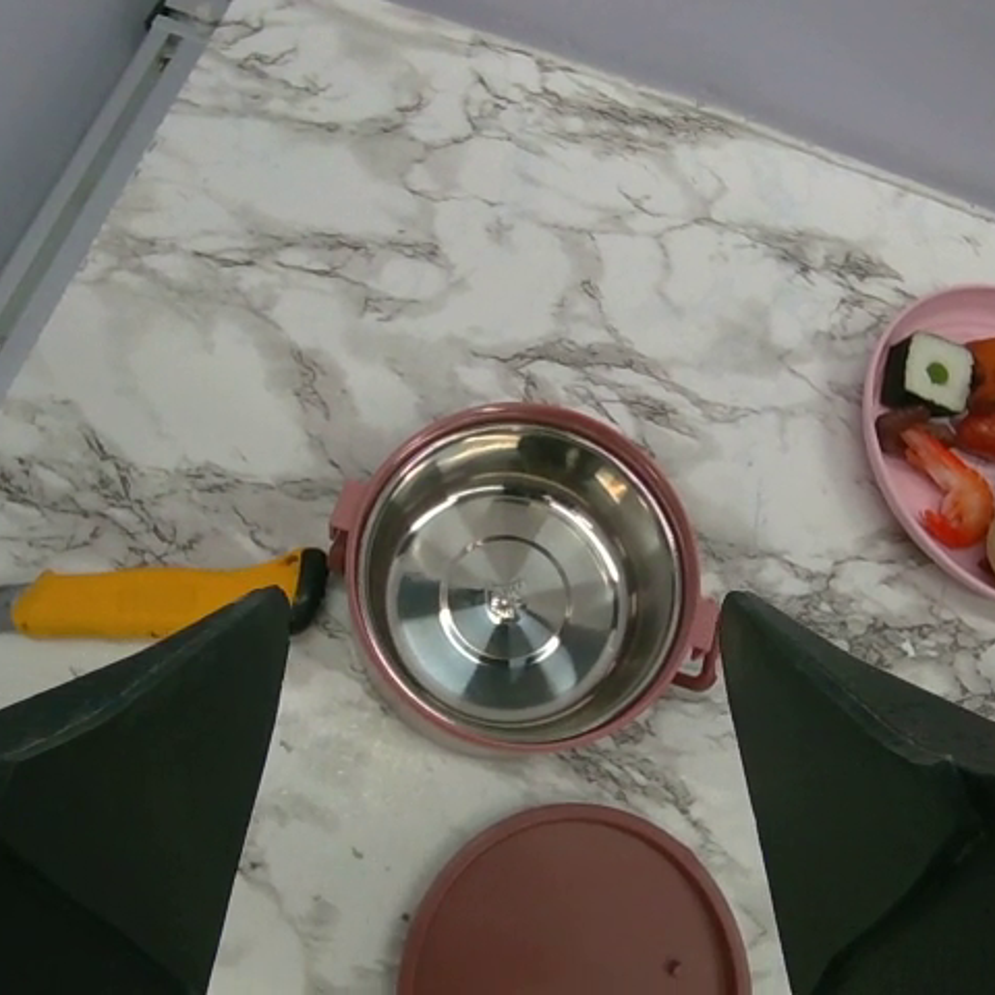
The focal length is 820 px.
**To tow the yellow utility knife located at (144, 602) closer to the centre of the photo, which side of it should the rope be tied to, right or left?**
right

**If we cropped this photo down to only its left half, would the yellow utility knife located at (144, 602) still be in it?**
yes

